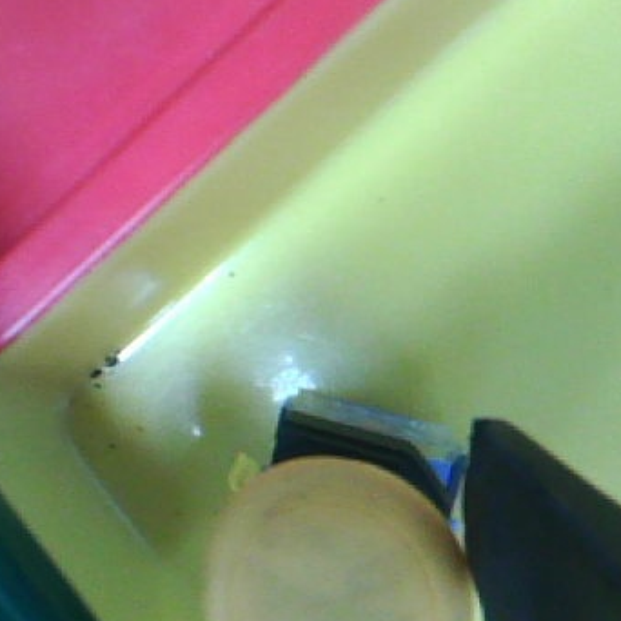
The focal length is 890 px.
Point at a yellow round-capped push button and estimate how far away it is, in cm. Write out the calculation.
Location: (340, 581)
Edges: (209, 551), (462, 551)
Apparent span = 462 - 209 = 253 px
True span: about 3.2 cm
Distance = focal length * true span / apparent span = 890 * 3.2 / 253 = 11.3 cm
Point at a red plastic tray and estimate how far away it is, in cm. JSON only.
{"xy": [166, 40], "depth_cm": 20.8}
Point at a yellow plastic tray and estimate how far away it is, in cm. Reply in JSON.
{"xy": [601, 186], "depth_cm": 19.2}
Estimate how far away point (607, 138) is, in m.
0.192
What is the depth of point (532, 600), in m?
0.094
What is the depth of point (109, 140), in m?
0.209
